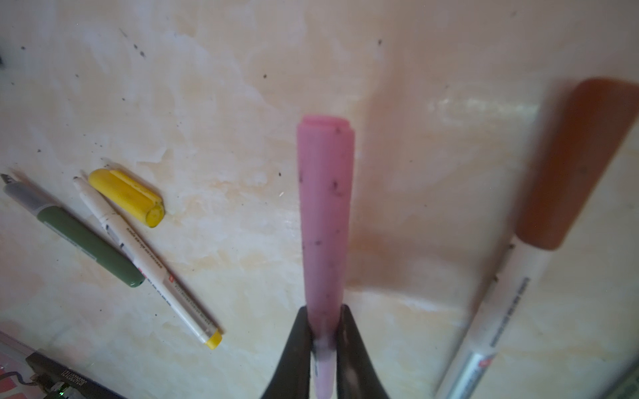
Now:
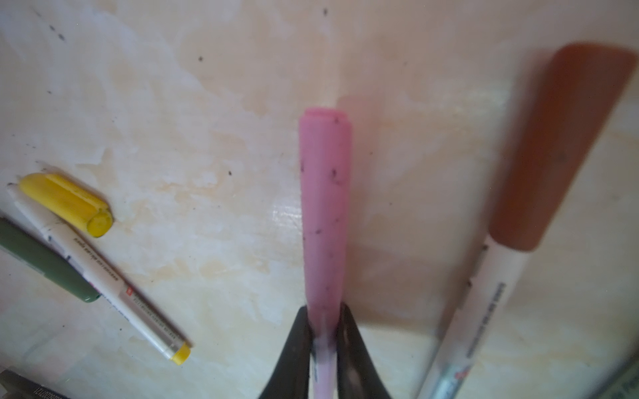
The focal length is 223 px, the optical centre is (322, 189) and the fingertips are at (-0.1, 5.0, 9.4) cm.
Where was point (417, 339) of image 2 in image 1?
[442, 330]
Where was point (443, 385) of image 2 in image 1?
[466, 373]
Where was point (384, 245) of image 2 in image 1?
[417, 242]
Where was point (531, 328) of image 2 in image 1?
[549, 322]
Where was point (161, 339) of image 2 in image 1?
[197, 325]
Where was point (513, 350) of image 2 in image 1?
[532, 343]
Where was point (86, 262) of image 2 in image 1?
[136, 250]
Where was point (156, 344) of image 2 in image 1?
[193, 329]
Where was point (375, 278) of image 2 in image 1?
[407, 272]
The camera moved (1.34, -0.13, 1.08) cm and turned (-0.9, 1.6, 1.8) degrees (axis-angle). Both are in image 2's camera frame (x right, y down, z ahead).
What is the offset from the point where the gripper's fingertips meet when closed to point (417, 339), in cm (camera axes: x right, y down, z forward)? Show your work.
Match in image 1: (442, 330)
Lens distortion: small
Corrected for the turn = (442, 330) rotated by (0.9, -1.6, -1.8) degrees = (437, 320)
Parallax in x = 437 - 417 = 20 px
Pixels from centre = 437 - 322 = 115 px
Depth = (focal length * move right - pixels from centre * move ahead) / parallax = (223 * 1.34 - 115 * 1.08) / 20 = (298.82 - 124.2) / 20 = 174.62 / 20 = 8.7 cm
Right of the camera: about 3.7 cm
Down from the camera: about 5.5 cm
From the fingertips = (right, down, depth) - fingertips = (3.7, 5.5, 8.7) - (-0.1, 5.0, 9.4) = (3.8, 0.5, -0.7) cm
Would the fingertips close on that exact spot? maybe
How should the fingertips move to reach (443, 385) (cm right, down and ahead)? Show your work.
Match in image 1: (466, 373)
Lens distortion: small
Corrected for the turn = (466, 373) rotated by (0.9, -1.6, -1.8) degrees = (461, 360)
Parallax in y = 360 - 385 = -25 px
Pixels from centre = 360 - 189 = 171 px
Depth = (focal length * move down - pixels from centre * move ahead) / parallax = (223 * (-0.13) - 171 * 1.08) / (-25) = (-28.99 - 184.68) / (-25) = -213.67 / (-25) = 8.5 cm
Right of the camera: about 4.6 cm
Down from the camera: about 7.1 cm
From the fingertips = (right, down, depth) - fingertips = (4.6, 7.1, 8.5) - (-0.1, 5.0, 9.4) = (4.7, 2.1, -0.9) cm
Would the fingertips close on that exact spot? maybe
